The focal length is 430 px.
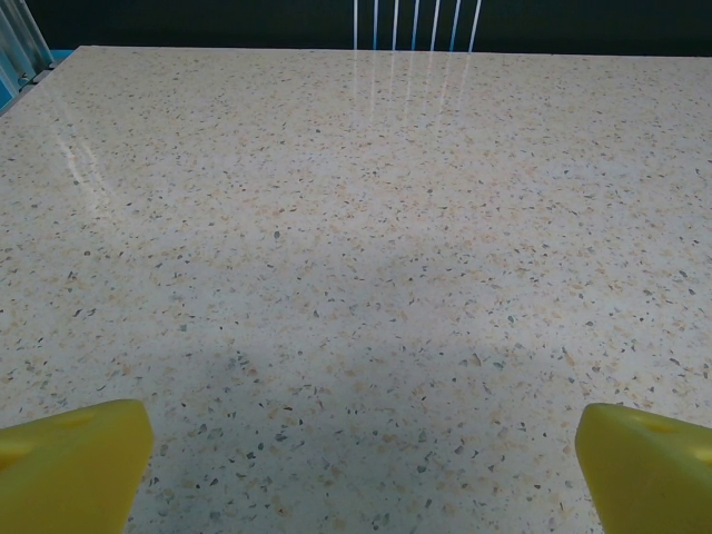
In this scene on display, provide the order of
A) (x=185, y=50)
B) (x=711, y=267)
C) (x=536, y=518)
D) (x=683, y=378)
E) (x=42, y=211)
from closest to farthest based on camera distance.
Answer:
(x=536, y=518)
(x=683, y=378)
(x=711, y=267)
(x=42, y=211)
(x=185, y=50)

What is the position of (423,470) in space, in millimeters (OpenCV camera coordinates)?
(24, 74, 156)

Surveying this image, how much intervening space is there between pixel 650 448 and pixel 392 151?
24.4 cm

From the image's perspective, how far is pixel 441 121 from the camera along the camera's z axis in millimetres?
314

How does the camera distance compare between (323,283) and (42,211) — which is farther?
(42,211)

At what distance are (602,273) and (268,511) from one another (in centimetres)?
18.9

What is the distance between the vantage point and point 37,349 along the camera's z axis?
188 millimetres

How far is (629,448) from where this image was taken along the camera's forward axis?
7.6 cm

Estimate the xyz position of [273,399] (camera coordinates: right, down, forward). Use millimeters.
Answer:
(-33, 53, 173)

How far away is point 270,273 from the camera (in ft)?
0.71

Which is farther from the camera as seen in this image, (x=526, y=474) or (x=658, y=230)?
(x=658, y=230)

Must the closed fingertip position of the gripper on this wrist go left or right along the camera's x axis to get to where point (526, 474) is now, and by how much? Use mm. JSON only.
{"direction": "right", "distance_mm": 60}

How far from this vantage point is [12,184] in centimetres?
26.4

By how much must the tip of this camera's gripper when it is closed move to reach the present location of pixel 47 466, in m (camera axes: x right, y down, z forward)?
(-0.049, -0.004, -0.027)

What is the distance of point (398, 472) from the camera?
0.509ft

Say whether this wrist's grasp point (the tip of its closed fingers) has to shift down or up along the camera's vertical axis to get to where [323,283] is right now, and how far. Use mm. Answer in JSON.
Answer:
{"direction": "up", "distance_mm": 26}

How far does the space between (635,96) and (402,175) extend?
22.3cm

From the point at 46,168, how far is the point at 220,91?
0.14 meters

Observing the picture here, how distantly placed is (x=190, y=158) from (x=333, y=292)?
0.15 metres

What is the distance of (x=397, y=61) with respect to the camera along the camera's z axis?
382 mm

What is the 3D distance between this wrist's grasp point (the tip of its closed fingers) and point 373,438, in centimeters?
7.7

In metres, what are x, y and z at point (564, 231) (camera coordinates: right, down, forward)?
(0.115, -0.019, 0.239)

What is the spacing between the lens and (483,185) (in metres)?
0.27

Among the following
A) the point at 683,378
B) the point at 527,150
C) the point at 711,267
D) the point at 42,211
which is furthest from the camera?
the point at 527,150

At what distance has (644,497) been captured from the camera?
0.07 m

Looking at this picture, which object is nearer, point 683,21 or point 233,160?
point 233,160

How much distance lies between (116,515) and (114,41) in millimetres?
471
